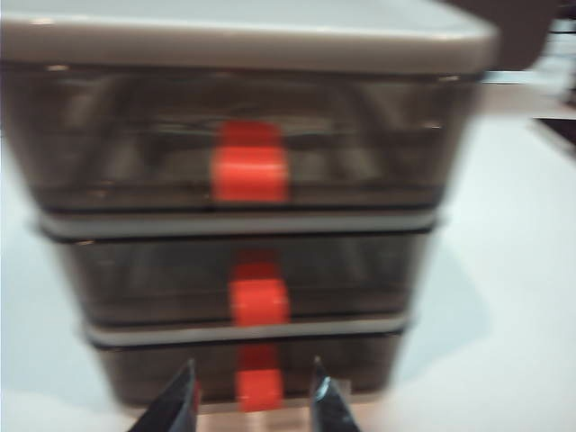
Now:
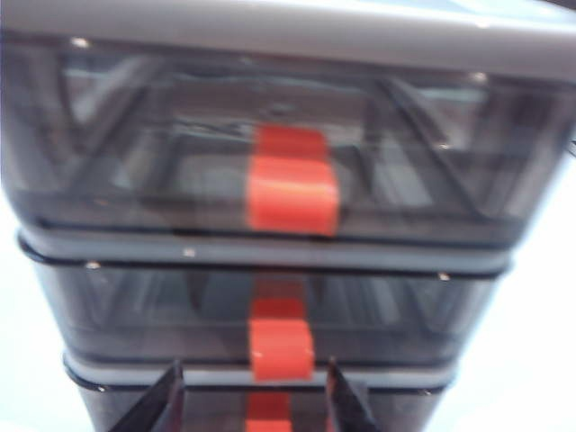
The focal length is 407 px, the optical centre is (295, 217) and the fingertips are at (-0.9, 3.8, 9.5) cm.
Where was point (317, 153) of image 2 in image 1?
[272, 140]
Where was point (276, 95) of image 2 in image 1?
[240, 96]
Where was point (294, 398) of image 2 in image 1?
[277, 347]
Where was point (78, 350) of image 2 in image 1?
[93, 317]
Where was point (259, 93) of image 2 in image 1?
[229, 94]
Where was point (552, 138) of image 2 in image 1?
[454, 119]
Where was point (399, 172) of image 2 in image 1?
[356, 153]
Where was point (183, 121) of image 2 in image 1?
[163, 122]
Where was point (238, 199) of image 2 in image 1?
[212, 181]
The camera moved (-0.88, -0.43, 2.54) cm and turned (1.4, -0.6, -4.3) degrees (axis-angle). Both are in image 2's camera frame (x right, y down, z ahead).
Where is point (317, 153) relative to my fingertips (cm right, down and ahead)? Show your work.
Match in image 1: (272, 140)
Lens distortion: small
Without the rotation = (272, 140) rotated by (-1.4, 0.6, 4.3) degrees = (282, 149)
Disparity in x = 282 - 317 = -35 px
Pixels from centre = 282 - 295 = -13 px
Depth = (focal length * move right - pixels from centre * move ahead) / disparity = (407 * (-0.88) - (-13) * 2.54) / (-35) = (-358.16 - (-33.02)) / (-35) = -325.14 / (-35) = 9.3 cm
Right of the camera = (x - centre x) * depth / focal length = (317 - 295) * 9.3 / 407 = 0.5 cm
Down from the camera = (y - centre y) * depth / focal length = (153 - 217) * 9.3 / 407 = -1.5 cm
Offset = (right, down, depth) - fingertips = (0.5, -1.5, 9.3) - (-0.9, 3.8, 9.5) = (1.4, -5.3, -0.2) cm
Would closing now pinch that exact spot? no
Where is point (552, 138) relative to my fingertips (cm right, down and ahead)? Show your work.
Match in image 1: (454, 119)
Lens distortion: small
Without the rotation = (454, 119) rotated by (-1.4, 0.6, 4.3) degrees = (465, 141)
Disparity in x = 465 - 552 = -87 px
Pixels from centre = 465 - 295 = 170 px
Depth = (focal length * move right - pixels from centre * move ahead) / disparity = (407 * (-0.88) - 170 * 2.54) / (-87) = (-358.16 - 431.8) / (-87) = -789.96 / (-87) = 9.1 cm
Right of the camera = (x - centre x) * depth / focal length = (552 - 295) * 9.1 / 407 = 5.7 cm
Down from the camera = (y - centre y) * depth / focal length = (138 - 217) * 9.1 / 407 = -1.8 cm
Offset = (right, down, depth) - fingertips = (5.7, -1.8, 9.1) - (-0.9, 3.8, 9.5) = (6.6, -5.6, -0.4) cm
Would closing now pinch that exact spot? no
